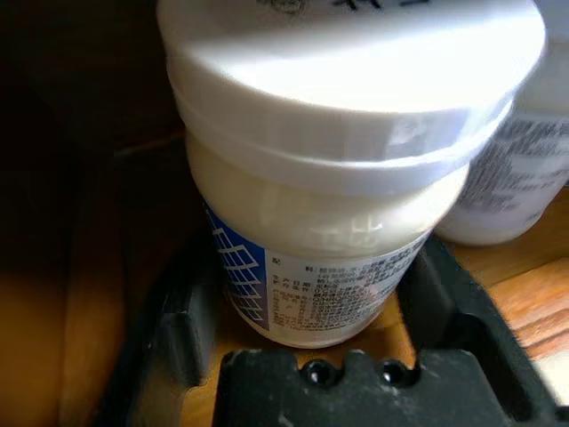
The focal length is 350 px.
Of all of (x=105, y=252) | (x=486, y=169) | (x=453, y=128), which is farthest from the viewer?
(x=105, y=252)

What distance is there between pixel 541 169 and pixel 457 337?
59 millimetres

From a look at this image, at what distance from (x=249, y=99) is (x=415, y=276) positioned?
2.34 inches

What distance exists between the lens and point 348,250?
6.1 cm

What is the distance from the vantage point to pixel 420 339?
82 millimetres

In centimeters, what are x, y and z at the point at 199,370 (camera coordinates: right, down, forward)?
(-1.9, 3.4, 7.7)

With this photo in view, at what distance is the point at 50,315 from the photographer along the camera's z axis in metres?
0.107

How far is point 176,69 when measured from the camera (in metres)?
0.054

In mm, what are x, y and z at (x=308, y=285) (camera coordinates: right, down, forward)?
(5, 14, 71)

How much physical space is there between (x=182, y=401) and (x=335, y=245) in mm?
51

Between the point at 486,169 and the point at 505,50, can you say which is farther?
the point at 486,169

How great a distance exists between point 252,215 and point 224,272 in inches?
1.43

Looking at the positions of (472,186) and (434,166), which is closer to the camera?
(434,166)

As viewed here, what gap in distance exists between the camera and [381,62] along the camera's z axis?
49 mm

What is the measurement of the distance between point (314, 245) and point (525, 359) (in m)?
0.042

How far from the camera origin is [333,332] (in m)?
0.091

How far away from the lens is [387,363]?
60 mm

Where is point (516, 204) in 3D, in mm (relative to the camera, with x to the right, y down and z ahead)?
(72, -4, 108)

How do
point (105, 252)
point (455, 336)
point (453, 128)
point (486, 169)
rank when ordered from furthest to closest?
point (105, 252) → point (486, 169) → point (455, 336) → point (453, 128)

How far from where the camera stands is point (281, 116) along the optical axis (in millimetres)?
48

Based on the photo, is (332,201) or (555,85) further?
(555,85)

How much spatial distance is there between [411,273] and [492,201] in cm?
4.5

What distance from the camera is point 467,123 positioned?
0.050 m
